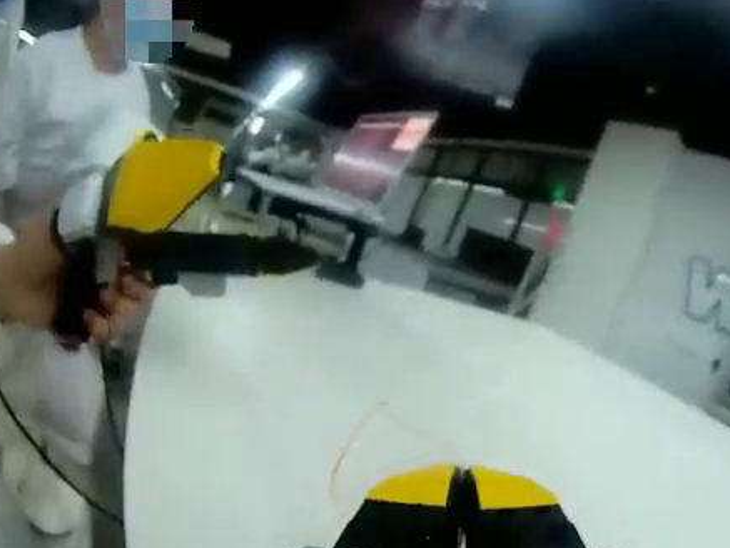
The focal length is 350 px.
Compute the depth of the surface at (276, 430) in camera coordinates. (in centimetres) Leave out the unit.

19.5

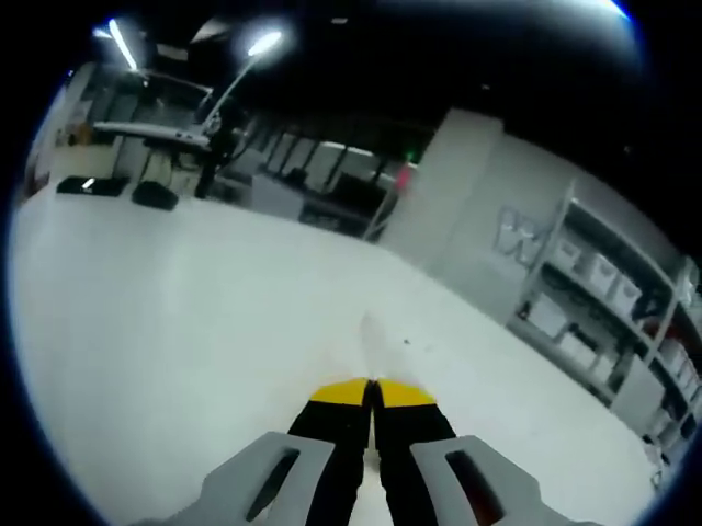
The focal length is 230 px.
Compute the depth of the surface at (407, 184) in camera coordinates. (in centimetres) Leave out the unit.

270.3

